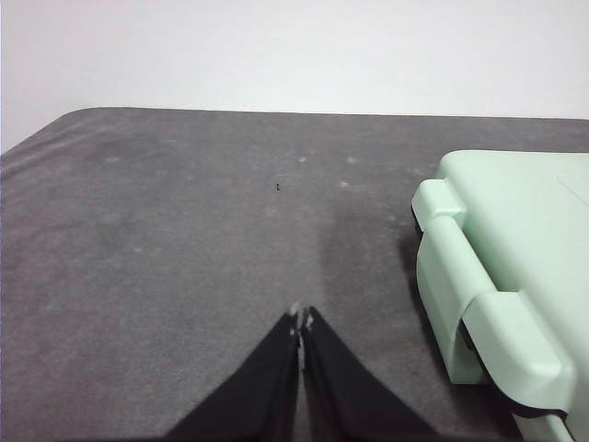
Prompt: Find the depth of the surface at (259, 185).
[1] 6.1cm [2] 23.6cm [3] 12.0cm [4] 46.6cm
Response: [4]

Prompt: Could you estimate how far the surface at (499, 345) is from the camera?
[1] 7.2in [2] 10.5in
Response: [1]

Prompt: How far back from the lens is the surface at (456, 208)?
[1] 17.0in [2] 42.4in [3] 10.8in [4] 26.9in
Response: [3]

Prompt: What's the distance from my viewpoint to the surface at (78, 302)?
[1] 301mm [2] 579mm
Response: [1]

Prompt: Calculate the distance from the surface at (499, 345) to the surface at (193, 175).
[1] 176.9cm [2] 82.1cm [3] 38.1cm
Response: [3]

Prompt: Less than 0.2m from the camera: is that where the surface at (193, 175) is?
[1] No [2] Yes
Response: [1]

